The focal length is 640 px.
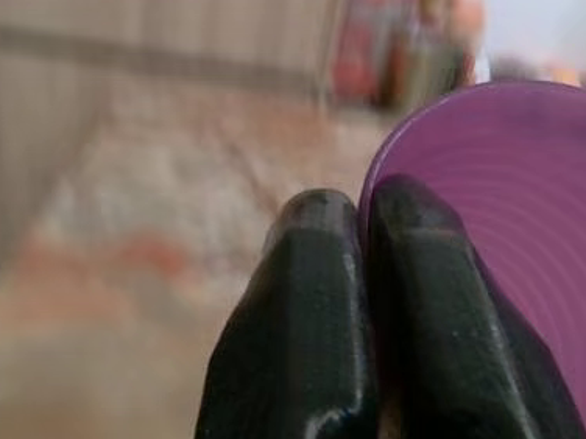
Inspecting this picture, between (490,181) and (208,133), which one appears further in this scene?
(208,133)

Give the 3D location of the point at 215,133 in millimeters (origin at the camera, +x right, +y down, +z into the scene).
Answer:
(-79, -90, 646)

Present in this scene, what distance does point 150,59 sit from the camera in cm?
85.0

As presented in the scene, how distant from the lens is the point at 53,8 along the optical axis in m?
0.82

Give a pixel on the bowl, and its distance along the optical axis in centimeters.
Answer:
[582, 293], 12.9 centimeters

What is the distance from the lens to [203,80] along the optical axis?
0.86 meters

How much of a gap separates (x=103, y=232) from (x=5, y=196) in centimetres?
58.7

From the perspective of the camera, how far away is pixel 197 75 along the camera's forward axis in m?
0.86

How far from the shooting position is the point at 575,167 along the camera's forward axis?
0.406ft

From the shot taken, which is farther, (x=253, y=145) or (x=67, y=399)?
(x=253, y=145)

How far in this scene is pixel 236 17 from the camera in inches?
32.33

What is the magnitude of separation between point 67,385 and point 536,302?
0.26m

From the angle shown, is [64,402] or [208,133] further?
[208,133]

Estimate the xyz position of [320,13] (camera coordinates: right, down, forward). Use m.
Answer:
(0.036, -0.275, 0.816)

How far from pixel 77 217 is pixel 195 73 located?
44.8cm

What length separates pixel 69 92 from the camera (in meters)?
0.87

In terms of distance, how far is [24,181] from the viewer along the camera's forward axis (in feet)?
3.08
